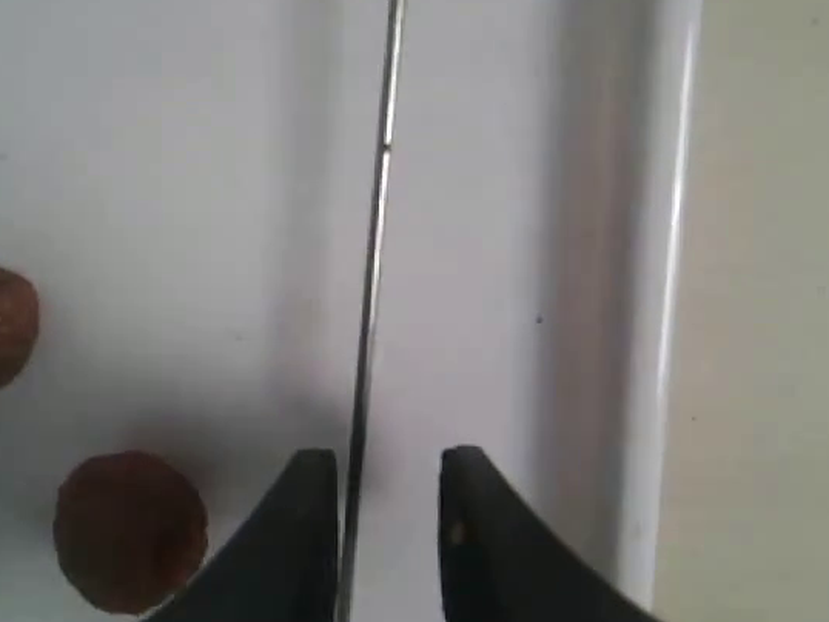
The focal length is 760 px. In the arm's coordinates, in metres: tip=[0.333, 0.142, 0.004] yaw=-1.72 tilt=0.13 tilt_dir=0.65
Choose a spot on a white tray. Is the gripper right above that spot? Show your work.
White tray: pixel (139, 130)
Where the gripper would land: (397, 450)
Gap right in the picture ≈ -0.046 m
Gap up in the picture ≈ 0.056 m
Picture right, in the arm's axes = (cos(yaw), sin(yaw)) = (cos(-1.72), sin(-1.72)) = (-0.149, -0.989)
Picture up, in the arm's axes = (-sin(yaw), cos(yaw)) = (0.989, -0.149)
Move = gap right * picture right + gap up * picture up = -0.046 * (-0.149, -0.989) + 0.056 * (0.989, -0.149) = (0.062, 0.037) m
New position = tip + move = (0.333, 0.142) + (0.062, 0.037) = (0.395, 0.179) m
Length of the move = sqrt(0.062^2 + 0.037^2) = 0.072 m
Lined up (within 0.02 m)? 0.072 >= 0.02, so no
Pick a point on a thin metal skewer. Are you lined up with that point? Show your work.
Thin metal skewer: pixel (399, 6)
Where the gripper would land: (397, 450)
Gap right in the picture ≈ -0.001 m
Gap up in the picture ≈ 0.077 m
Picture right, in the arm's axes = (cos(yaw), sin(yaw)) = (cos(-1.72), sin(-1.72)) = (-0.149, -0.989)
Picture up, in the arm's axes = (-sin(yaw), cos(yaw)) = (0.989, -0.149)
Move = gap right * picture right + gap up * picture up = -0.001 * (-0.149, -0.989) + 0.077 * (0.989, -0.149) = (0.076, -0.010) m
New position = tip + move = (0.333, 0.142) + (0.076, -0.010) = (0.409, 0.132) m
Length of the move = sqrt(0.076^2 + (-0.010)^2) = 0.077 m
Lined up (within 0.02 m)? 0.077 >= 0.02, so no
